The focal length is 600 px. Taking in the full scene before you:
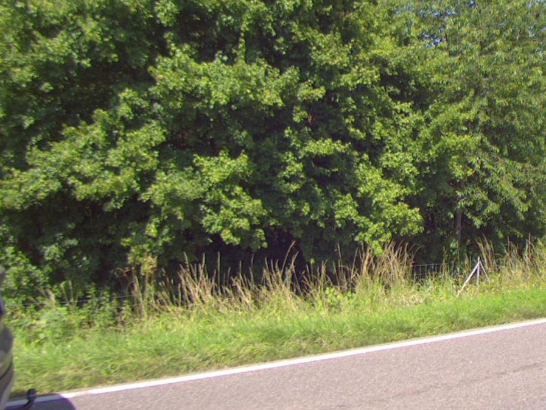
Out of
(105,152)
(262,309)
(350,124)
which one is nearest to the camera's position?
(262,309)

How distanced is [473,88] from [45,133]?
30.6ft

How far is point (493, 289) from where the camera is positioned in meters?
11.2

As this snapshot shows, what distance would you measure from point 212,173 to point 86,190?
1914 mm

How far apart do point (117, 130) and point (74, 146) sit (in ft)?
2.22

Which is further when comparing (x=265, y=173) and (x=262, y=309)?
(x=265, y=173)

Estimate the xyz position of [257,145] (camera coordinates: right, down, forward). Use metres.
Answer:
(-0.24, -1.00, 10.67)

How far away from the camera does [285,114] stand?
10.7 m

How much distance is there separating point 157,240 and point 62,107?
3.25m

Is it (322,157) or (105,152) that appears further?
(322,157)

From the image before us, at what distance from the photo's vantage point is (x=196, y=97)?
34.3 ft

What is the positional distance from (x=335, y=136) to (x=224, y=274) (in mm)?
3617

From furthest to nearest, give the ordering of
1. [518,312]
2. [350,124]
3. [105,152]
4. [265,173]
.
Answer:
[265,173]
[350,124]
[105,152]
[518,312]

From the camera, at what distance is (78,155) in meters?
10.1

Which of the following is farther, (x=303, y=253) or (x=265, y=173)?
(x=265, y=173)

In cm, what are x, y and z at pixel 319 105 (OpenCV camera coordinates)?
(85, -174, 1102)

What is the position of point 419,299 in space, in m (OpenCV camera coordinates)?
(2.54, 1.57, 10.22)

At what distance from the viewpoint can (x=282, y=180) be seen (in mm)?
10574

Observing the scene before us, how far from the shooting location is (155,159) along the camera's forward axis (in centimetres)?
965

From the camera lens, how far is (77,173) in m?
10.1

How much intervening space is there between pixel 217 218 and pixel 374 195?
317 cm

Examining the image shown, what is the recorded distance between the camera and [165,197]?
942 cm

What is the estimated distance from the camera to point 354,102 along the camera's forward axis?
37.9 feet
